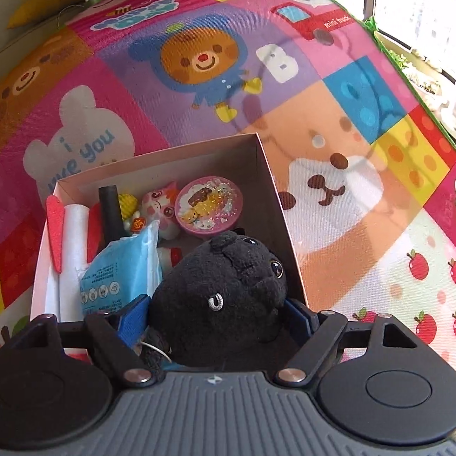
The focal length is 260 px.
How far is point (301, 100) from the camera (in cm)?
25.9
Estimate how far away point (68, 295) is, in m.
0.188
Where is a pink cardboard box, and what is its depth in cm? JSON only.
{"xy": [261, 193], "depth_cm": 20.9}
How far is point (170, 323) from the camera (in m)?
0.116
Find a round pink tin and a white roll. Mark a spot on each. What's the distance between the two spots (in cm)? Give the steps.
Round pink tin: pixel (208, 208), depth: about 20.5 cm
White roll: pixel (70, 253), depth: about 20.0 cm
Gap in the image plane: about 12.5 cm
Depth gap = 20.5 - 20.0 = 0.5 cm
Total distance = sqrt(gap in the image plane^2 + depth gap^2) = sqrt(12.5^2 + 0.5^2) = 12.5 cm
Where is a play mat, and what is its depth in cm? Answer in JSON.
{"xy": [368, 175], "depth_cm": 25.2}
